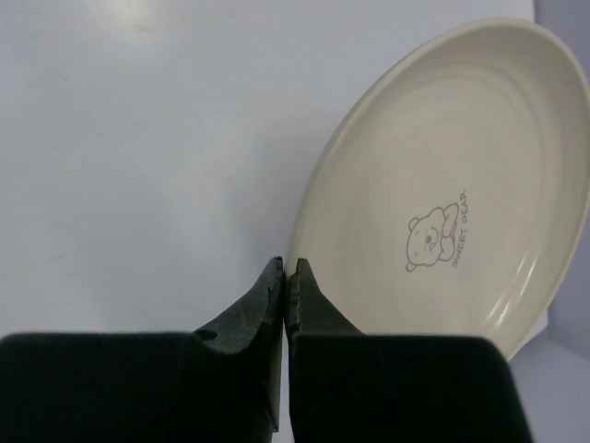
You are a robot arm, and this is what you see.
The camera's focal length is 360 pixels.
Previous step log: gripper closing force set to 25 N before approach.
Prompt: I'd like the distance from the camera to the point at (x=327, y=262). Answer in m. Return JSON.
Response: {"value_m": 0.155}

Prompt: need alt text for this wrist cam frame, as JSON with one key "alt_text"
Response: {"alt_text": "Black gripper fingers at the rim of a cream plate with a bear drawing, over a pale surface"}

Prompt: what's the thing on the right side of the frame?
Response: It's a cream oval-looking plate with a small bear drawing on it.

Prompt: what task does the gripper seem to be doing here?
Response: grasping a plate by its rim

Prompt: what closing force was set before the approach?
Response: The closing force was set to 25 N.

